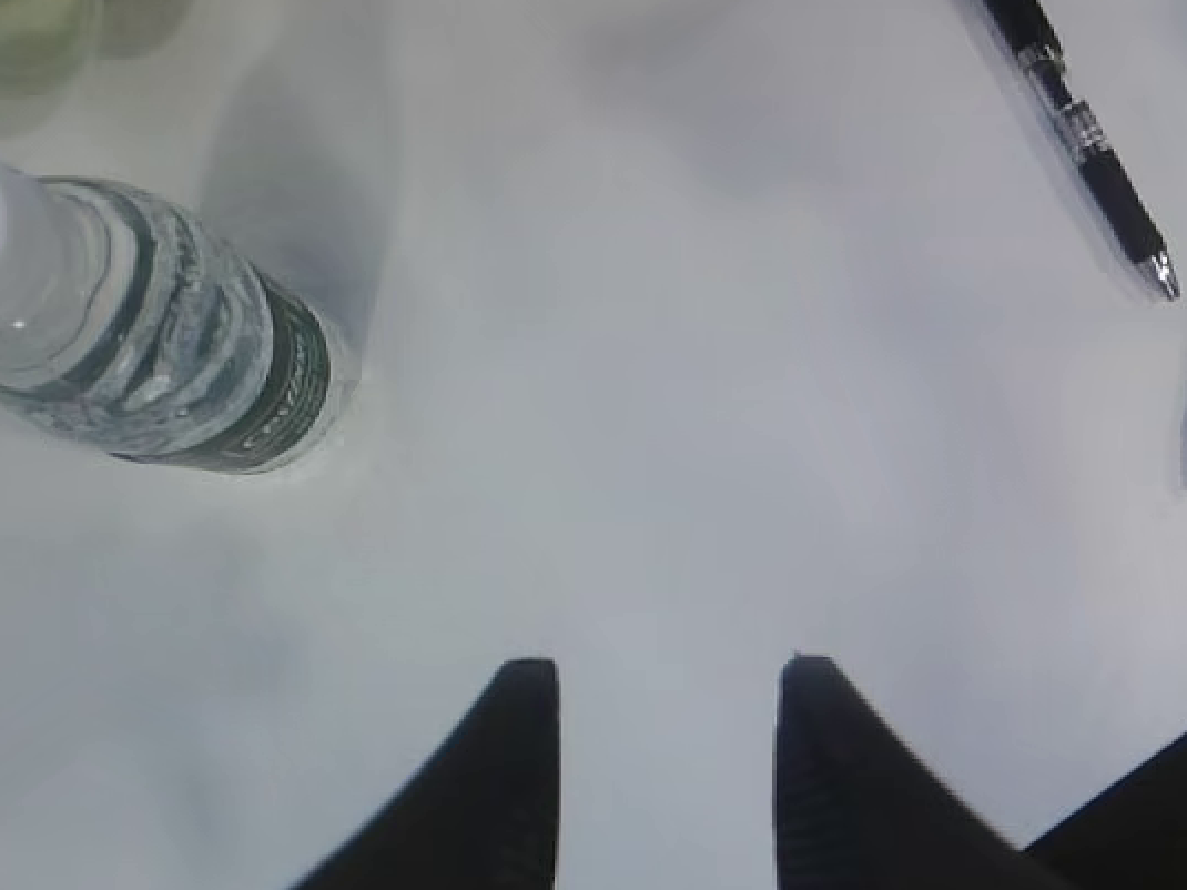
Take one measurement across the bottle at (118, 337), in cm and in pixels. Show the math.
Actual span ≈ 5.7 cm
Edge pixels: (84, 440), (164, 202)
Span in pixels = √((164 - 84)² + (440 - 202)²) = 251 px
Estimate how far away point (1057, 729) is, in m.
0.36
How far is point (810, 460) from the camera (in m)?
0.36
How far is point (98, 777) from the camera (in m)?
0.35
